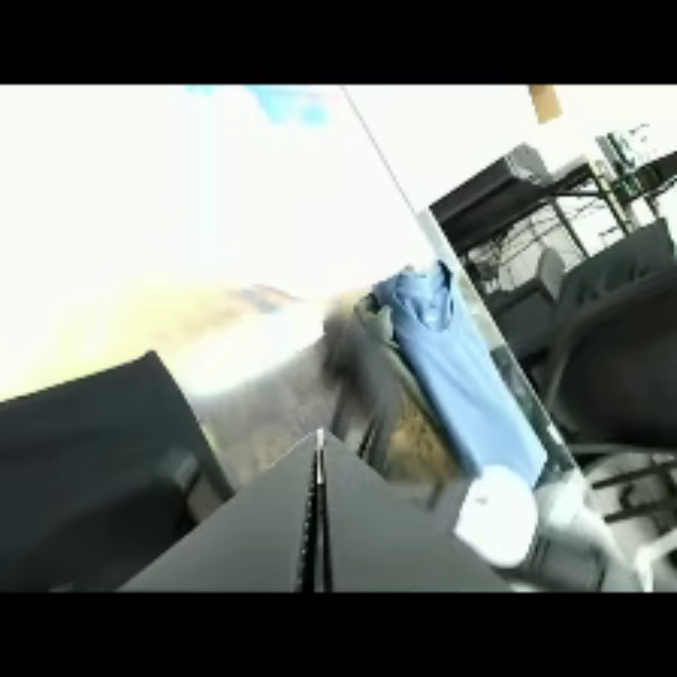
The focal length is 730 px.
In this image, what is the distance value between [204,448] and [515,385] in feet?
2.37

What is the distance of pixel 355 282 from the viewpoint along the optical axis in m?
1.00

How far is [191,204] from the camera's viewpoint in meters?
0.82

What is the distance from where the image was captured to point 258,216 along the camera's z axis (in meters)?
0.91

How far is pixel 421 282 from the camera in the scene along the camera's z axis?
0.95 metres

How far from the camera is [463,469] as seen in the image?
3.086 ft

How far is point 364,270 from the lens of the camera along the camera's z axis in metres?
1.04

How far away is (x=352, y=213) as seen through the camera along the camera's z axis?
108.9 cm

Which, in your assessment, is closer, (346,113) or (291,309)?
(291,309)

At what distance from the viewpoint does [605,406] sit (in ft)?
5.53

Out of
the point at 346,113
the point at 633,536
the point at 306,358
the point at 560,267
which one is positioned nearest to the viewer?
the point at 306,358

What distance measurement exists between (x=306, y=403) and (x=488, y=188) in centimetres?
212.2

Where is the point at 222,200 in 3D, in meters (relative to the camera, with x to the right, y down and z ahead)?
(-0.112, -0.179, 0.870)

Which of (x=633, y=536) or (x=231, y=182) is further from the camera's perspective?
(x=633, y=536)

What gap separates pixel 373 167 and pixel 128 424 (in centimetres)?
75.0

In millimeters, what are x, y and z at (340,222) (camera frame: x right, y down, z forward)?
(35, -185, 1049)

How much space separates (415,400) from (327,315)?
158mm

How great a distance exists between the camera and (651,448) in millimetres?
1708

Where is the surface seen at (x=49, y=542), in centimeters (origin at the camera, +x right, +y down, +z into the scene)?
(-18.9, 13.7, 51.6)

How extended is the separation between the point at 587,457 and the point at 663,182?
47.26 inches

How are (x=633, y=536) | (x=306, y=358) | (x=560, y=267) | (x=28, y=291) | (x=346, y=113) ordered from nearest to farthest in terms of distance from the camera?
(x=28, y=291)
(x=306, y=358)
(x=346, y=113)
(x=560, y=267)
(x=633, y=536)

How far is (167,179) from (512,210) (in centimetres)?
230.7

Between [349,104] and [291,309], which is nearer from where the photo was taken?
[291,309]
